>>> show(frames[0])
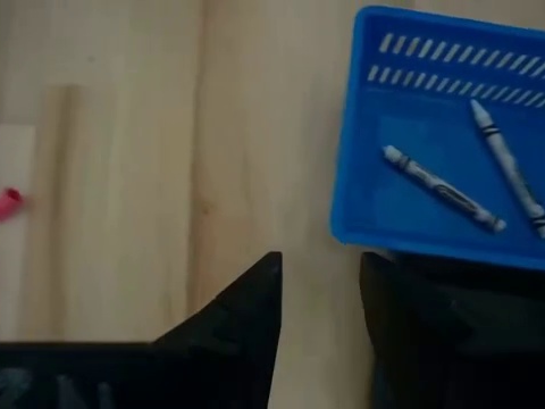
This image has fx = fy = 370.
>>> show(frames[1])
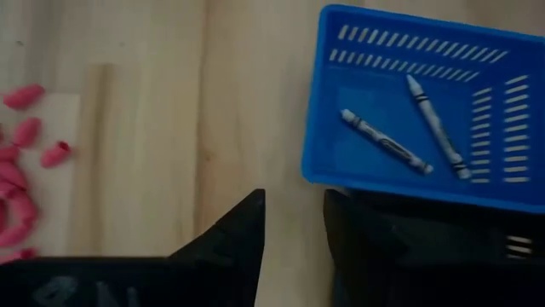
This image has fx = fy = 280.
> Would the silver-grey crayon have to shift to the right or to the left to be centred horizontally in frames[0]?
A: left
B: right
A
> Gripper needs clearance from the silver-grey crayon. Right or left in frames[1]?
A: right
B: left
B
